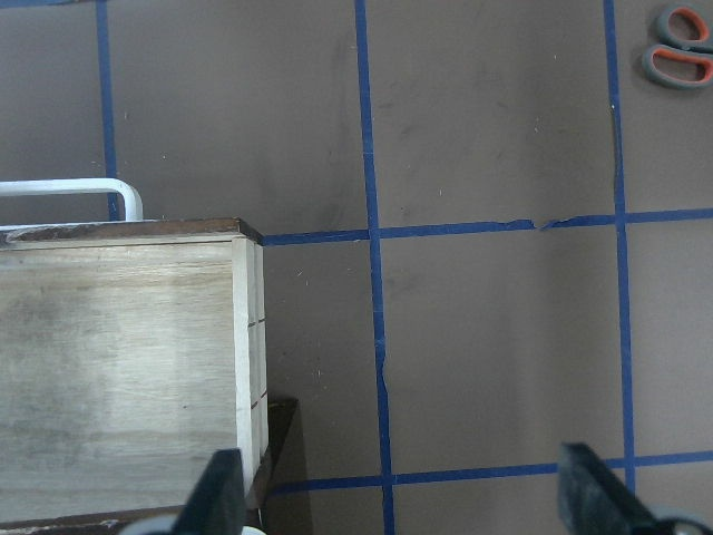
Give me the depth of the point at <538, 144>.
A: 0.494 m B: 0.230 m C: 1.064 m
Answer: A: 0.494 m
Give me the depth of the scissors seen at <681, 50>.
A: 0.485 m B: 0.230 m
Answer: A: 0.485 m
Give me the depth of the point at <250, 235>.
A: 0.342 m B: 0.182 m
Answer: A: 0.342 m
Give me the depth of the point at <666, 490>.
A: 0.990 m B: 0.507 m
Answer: B: 0.507 m
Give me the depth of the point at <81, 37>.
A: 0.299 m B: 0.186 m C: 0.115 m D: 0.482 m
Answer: D: 0.482 m
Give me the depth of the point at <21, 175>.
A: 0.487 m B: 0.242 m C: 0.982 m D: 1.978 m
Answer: A: 0.487 m
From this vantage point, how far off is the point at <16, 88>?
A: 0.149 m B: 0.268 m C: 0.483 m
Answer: C: 0.483 m
